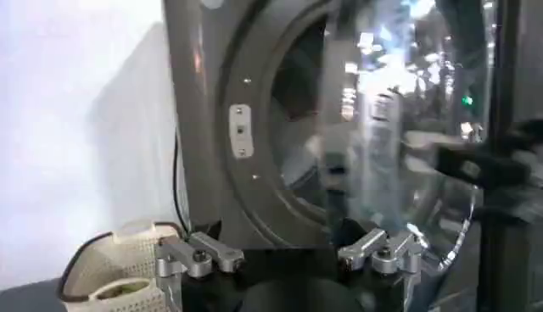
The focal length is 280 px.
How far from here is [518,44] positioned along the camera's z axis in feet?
1.931

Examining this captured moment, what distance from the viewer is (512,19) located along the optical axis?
58.1 centimetres

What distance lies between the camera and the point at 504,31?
1.919ft

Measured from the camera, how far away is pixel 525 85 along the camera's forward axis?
59.8 cm
